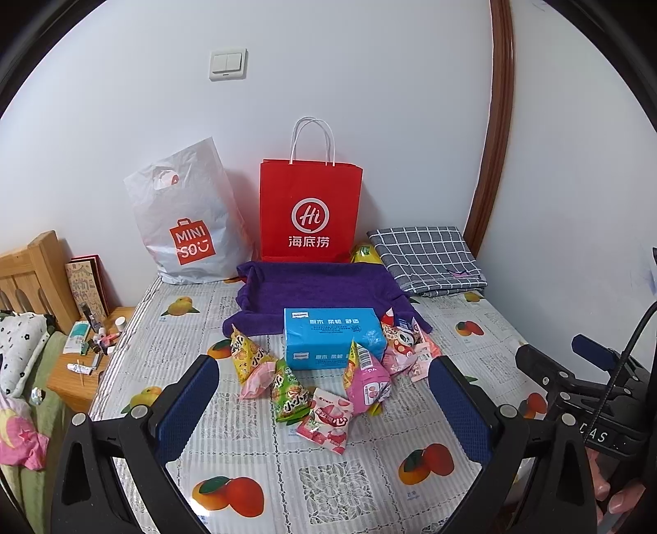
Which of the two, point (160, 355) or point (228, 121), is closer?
point (160, 355)

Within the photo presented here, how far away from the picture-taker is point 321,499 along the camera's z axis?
206mm

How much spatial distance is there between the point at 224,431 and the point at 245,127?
608 mm

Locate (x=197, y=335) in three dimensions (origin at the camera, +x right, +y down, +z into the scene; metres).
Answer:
(-0.228, 0.090, 0.408)

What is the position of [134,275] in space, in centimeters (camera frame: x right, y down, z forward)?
(-59.9, -3.2, 63.7)

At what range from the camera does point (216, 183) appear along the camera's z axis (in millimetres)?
442

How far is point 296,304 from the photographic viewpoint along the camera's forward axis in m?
0.514

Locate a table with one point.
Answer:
(383, 500)

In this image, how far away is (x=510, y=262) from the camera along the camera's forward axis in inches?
25.03

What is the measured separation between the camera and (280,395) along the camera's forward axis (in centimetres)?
30.0

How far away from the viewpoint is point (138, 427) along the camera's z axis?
5.3cm

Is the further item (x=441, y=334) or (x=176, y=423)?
(x=441, y=334)

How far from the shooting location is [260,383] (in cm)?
31.1

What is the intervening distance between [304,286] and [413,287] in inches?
10.02

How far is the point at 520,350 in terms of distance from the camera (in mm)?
133

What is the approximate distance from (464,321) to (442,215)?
1.265ft

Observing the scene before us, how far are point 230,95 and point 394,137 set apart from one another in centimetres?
43.5

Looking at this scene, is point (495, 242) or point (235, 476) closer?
point (235, 476)
